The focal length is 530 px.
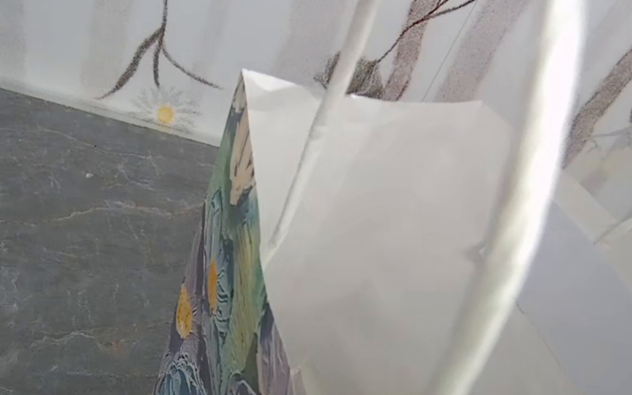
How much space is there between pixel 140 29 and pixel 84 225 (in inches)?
8.55

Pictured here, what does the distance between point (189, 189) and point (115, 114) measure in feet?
0.45

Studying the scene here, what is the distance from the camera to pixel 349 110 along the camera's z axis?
7.82 inches

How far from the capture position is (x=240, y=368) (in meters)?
0.13

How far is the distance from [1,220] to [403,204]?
1.154ft

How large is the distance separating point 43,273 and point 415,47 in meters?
0.44

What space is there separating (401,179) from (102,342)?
0.882 ft

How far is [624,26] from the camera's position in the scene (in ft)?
2.13

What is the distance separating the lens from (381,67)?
2.077 feet

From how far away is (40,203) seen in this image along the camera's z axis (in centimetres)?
44.9

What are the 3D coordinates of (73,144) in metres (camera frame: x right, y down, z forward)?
(-0.244, -0.049, 0.517)

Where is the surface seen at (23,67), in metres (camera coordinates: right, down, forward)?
(-0.319, -0.131, 0.564)

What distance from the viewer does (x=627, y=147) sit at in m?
0.75

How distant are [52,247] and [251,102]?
317 millimetres

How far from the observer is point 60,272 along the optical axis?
40.6 centimetres

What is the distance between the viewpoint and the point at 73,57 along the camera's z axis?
1.865 feet

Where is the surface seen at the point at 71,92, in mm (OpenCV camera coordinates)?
(-276, -108, 588)

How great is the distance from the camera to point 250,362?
0.404 feet
